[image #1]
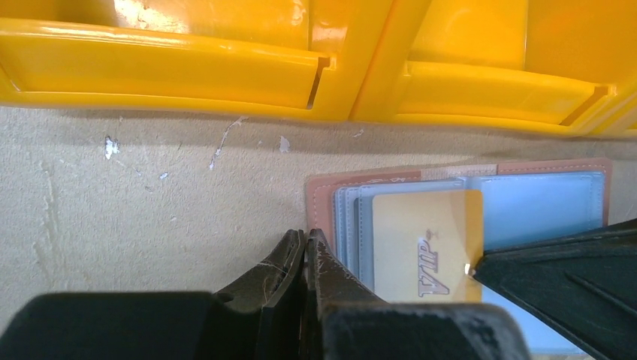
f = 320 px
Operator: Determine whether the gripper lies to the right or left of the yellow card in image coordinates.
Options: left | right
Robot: left
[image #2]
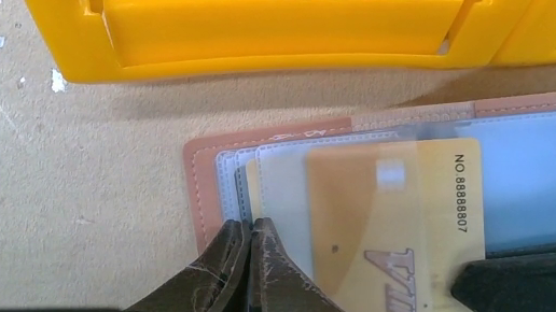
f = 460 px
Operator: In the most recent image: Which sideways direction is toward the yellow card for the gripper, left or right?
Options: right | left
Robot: right
